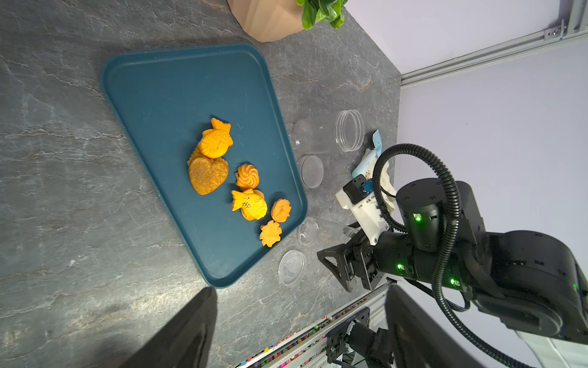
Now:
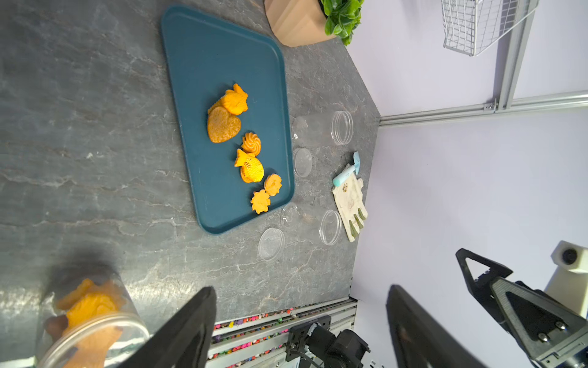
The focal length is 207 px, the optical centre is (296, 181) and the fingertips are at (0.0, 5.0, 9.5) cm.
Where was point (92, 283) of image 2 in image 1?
out of view
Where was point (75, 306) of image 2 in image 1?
out of view
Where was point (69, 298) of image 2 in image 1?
out of view
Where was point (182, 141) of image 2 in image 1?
[168, 206]
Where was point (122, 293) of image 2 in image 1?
out of view
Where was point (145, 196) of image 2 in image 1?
[143, 276]
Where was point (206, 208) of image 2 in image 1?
[212, 262]
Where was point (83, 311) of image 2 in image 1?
out of view
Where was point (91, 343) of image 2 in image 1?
out of view
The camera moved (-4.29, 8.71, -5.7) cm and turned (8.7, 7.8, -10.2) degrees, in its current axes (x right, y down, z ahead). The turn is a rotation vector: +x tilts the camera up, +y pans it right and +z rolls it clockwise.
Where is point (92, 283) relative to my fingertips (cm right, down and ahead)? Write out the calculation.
Match in image 1: out of view, so can't triangulate
Estimated depth ≈ 20.3 cm
Right of the camera ≈ -20.1 cm
Down from the camera ≈ 9.4 cm
From the fingertips = (right, down, depth) − fingertips = (-20.1, 9.4, 20.3) − (0.0, 5.0, 9.5) = (-20.1, 4.4, 10.8) cm
Between the fingers? no
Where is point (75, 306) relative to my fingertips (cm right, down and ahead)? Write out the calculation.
Match in image 1: out of view, so can't triangulate
Estimated depth ≈ 17.6 cm
Right of the camera ≈ -18.9 cm
Down from the camera ≈ 10.0 cm
From the fingertips = (right, down, depth) − fingertips = (-18.9, 10.0, 17.6) − (0.0, 5.0, 9.5) = (-18.9, 5.0, 8.1) cm
Between the fingers? no
